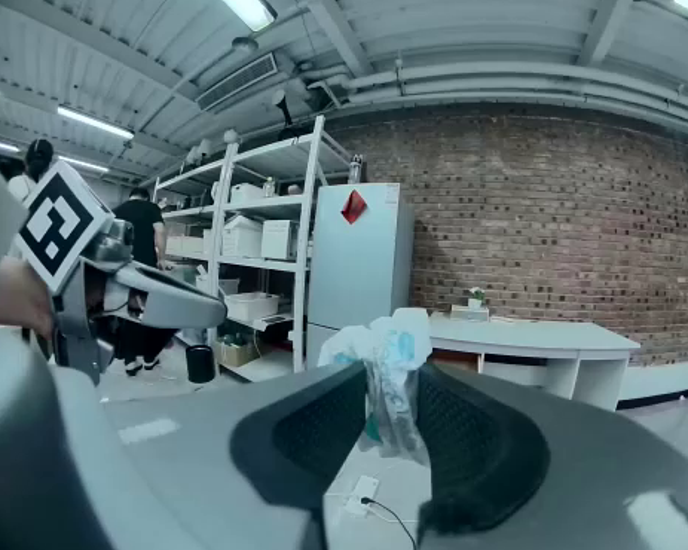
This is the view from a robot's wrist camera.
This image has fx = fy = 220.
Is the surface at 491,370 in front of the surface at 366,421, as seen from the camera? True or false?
false
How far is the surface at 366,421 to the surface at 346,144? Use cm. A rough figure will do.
228 cm
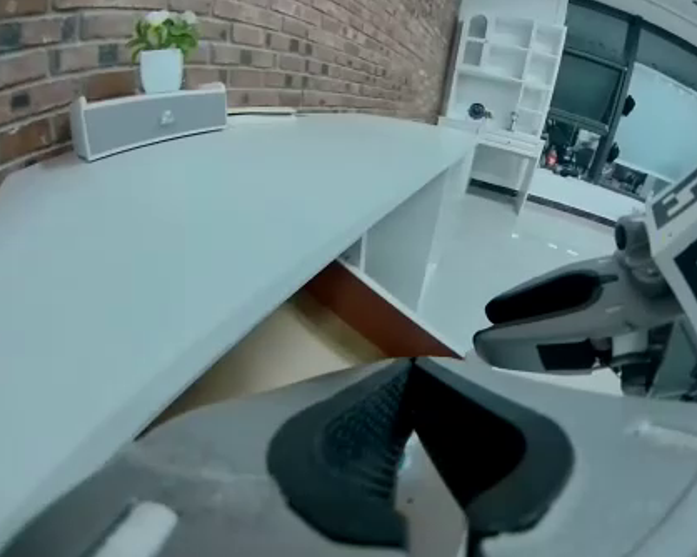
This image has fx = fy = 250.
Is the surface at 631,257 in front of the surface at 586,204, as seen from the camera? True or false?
true
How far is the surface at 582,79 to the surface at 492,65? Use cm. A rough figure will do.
119 cm
